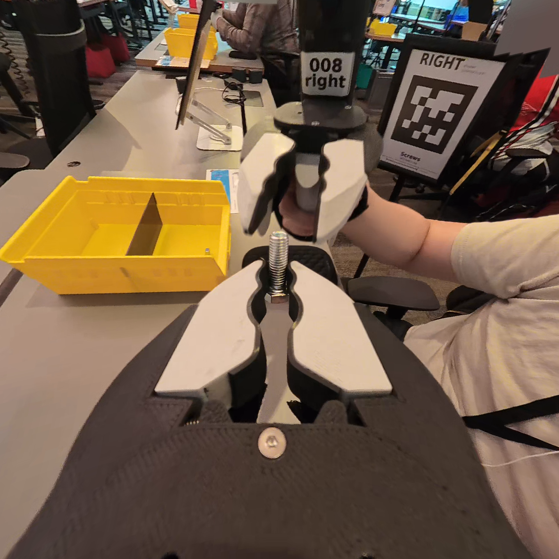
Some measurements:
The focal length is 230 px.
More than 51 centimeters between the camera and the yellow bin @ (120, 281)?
No.
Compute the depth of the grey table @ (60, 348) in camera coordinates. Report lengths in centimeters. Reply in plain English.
In this image, the depth of the grey table @ (60, 348) is roughly 34.3 centimeters.
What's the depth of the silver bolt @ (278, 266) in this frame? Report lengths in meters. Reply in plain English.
The silver bolt @ (278, 266) is at a depth of 0.121 meters.
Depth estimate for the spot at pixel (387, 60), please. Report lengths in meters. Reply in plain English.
The spot at pixel (387, 60) appears at a camera distance of 3.530 meters.
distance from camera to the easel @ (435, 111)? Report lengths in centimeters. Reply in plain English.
The distance from the camera to the easel @ (435, 111) is 60.7 centimeters.
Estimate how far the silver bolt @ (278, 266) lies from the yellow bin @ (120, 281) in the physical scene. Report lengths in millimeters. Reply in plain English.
The Euclidean distance from the yellow bin @ (120, 281) to the silver bolt @ (278, 266) measures 355 millimeters.
